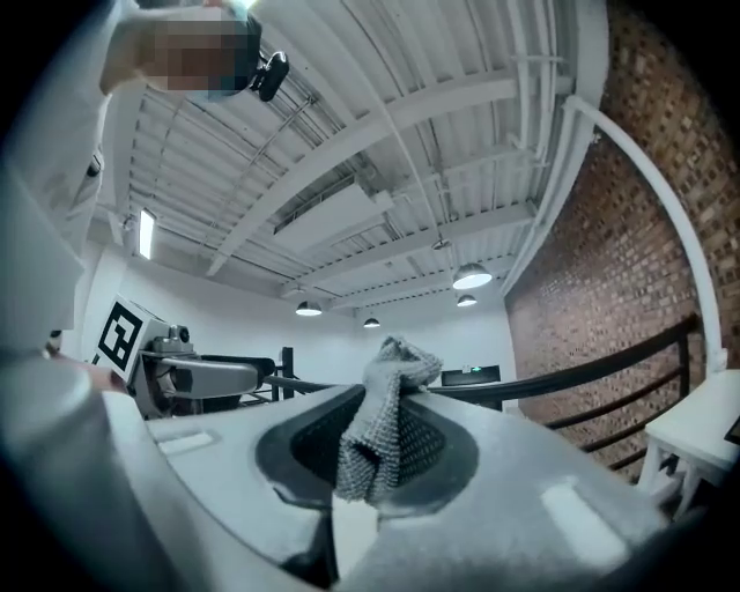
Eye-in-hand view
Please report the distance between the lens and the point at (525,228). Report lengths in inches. It's roughly 103.0 in from the lens.
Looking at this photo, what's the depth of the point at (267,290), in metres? 4.106 m, roughly.
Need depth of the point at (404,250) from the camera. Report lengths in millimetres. Roughly 2916 mm.
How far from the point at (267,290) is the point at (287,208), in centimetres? Around 274.3 cm, point to point.
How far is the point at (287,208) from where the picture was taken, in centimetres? Roughly 209.1 cm.
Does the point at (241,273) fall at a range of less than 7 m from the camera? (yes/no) yes
